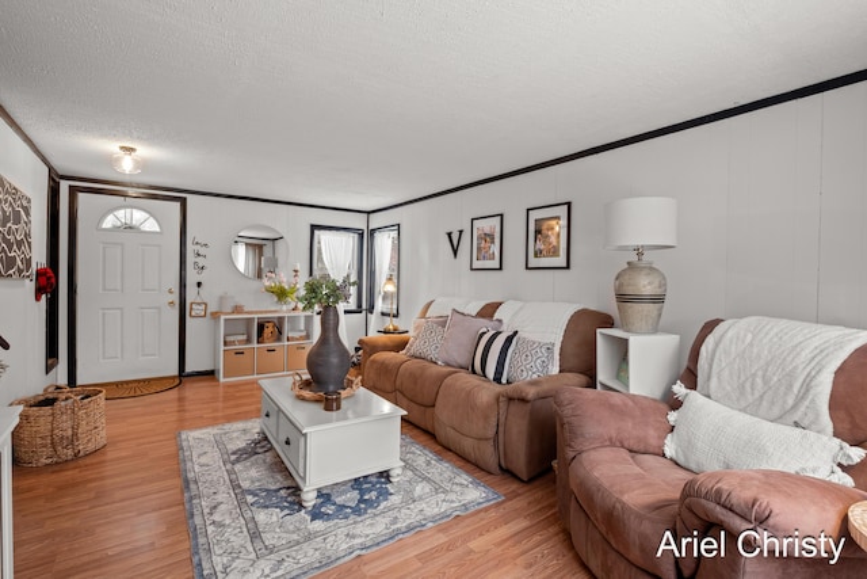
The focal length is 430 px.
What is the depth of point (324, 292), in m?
2.71
